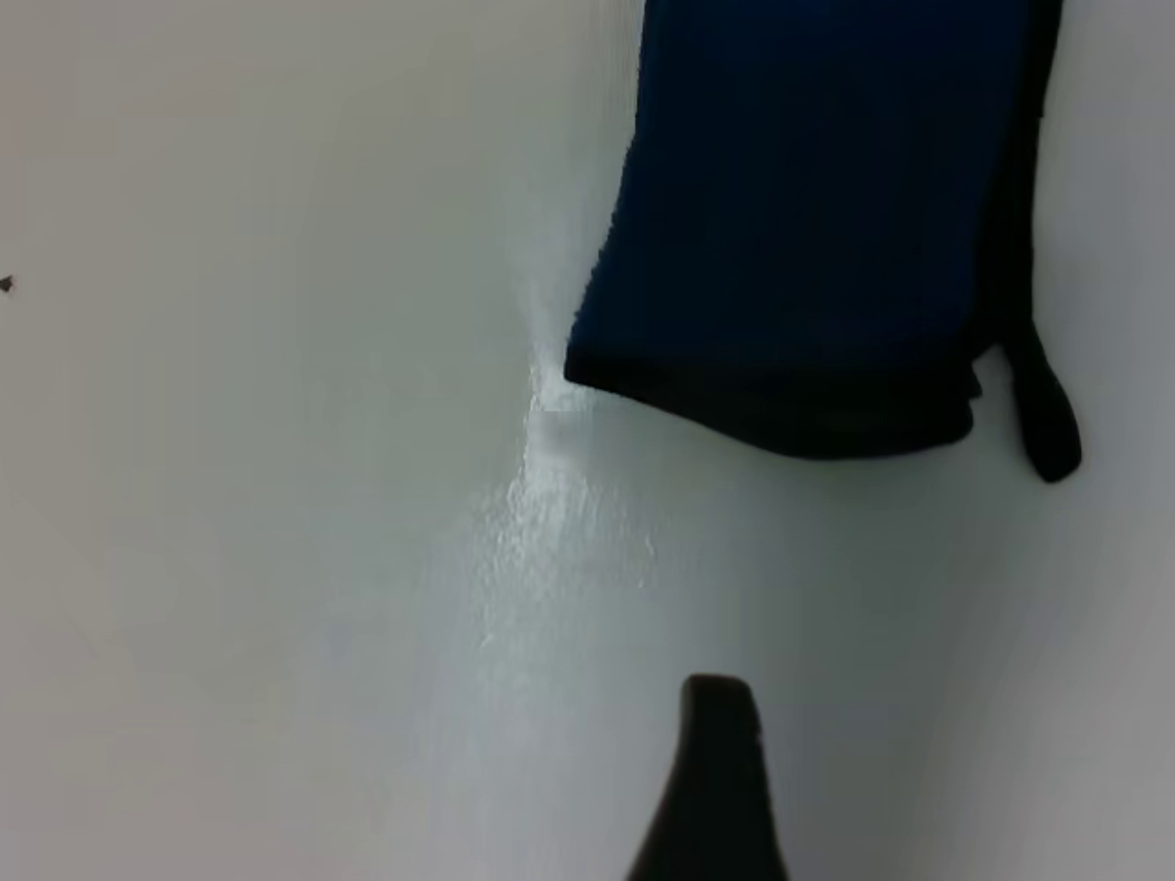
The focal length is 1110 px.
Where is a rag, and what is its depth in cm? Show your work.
Position in the image: (827, 221)
Edge pixels: (606, 241), (1032, 241)
Apparent size = 1032 − 606 = 426 px
Real size ≈ 10.8 cm
Depth = focal length × real size ÷ apparent size = 1110 × 10.8 ÷ 426 = 28.1 cm
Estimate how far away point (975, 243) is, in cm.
27.6
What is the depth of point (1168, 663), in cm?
29.7
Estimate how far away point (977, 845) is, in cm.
30.3
